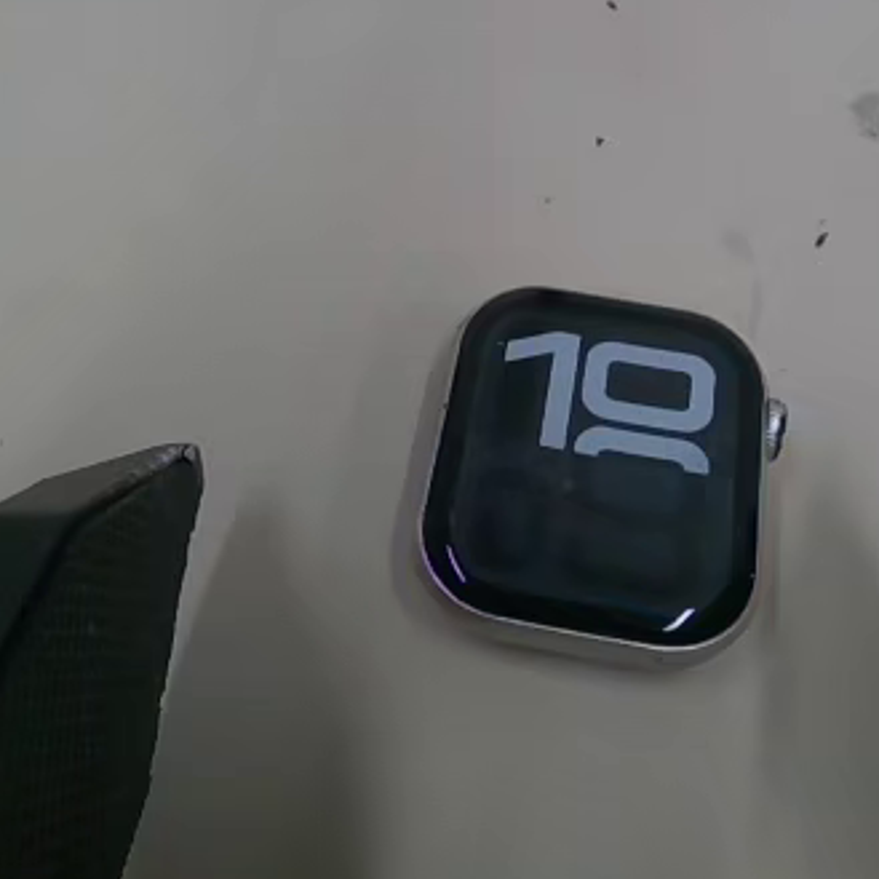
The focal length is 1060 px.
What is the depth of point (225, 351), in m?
0.127
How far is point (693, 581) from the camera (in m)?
0.106
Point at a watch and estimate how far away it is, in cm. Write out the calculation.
Position in the image: (613, 431)
Edges: (437, 449), (761, 503)
Span in pixels = √((761 − 437)² + (503 − 449)²) = 328 px
Real span ≈ 3.5 cm
Depth = focal length × real span ÷ span in pixels = 1060 × 3.5 ÷ 328 = 11.3 cm
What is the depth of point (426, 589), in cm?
11.2
